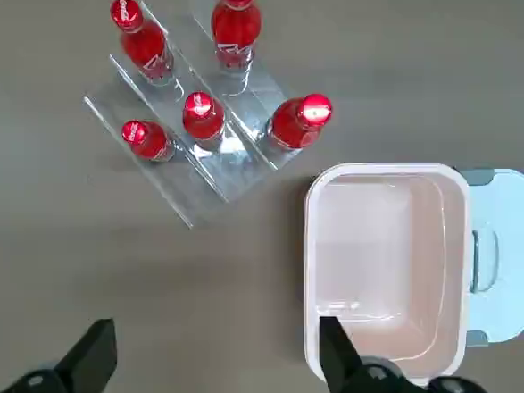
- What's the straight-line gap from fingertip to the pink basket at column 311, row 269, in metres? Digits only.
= 0.357
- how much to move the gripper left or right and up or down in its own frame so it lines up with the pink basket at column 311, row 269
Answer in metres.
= 0.110 to the right, 0.084 down
